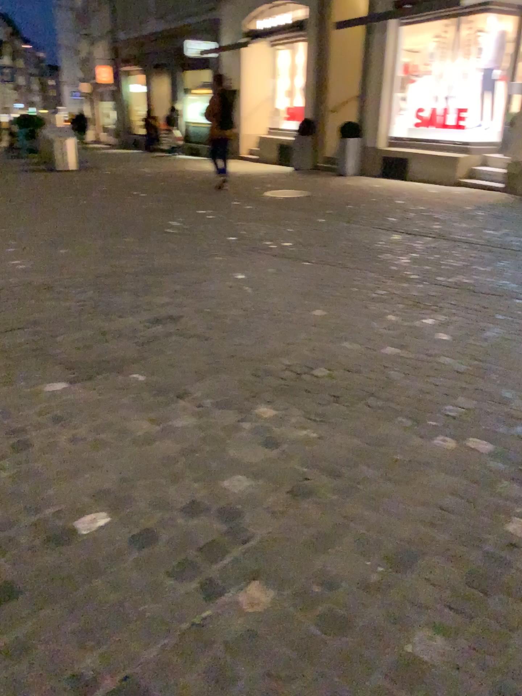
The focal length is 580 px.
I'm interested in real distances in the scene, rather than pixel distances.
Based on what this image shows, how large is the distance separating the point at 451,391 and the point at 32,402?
1.93m

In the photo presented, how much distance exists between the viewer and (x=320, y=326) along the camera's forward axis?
3.47 m

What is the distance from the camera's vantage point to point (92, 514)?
1901mm

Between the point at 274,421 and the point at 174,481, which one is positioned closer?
the point at 174,481

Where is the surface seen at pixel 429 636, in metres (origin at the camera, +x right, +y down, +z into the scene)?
(0.43, 0.74, 1.45)

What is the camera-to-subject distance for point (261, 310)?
12.3ft

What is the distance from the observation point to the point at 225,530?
1822mm

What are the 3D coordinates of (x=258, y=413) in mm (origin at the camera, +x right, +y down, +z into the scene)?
(-7, 317, 2510)

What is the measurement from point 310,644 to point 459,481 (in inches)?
34.9

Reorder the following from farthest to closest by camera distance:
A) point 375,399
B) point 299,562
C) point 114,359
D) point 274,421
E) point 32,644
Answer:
point 114,359, point 375,399, point 274,421, point 299,562, point 32,644

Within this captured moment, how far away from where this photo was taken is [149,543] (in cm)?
177

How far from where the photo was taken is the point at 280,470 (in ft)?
6.95

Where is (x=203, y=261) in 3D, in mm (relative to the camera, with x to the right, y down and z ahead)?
(-474, -673, 4891)

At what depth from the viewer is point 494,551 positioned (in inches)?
68.2

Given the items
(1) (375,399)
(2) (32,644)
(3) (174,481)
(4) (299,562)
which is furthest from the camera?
(1) (375,399)

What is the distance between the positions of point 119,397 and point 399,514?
1.38 m

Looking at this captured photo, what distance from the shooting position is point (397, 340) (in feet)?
10.8

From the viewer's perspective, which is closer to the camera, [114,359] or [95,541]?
[95,541]

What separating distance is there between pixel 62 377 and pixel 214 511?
1.32m

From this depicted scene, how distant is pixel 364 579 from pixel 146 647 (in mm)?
614

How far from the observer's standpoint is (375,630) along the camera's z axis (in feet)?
4.83

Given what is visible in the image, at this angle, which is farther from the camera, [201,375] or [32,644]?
[201,375]

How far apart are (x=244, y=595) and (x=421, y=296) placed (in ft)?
9.53
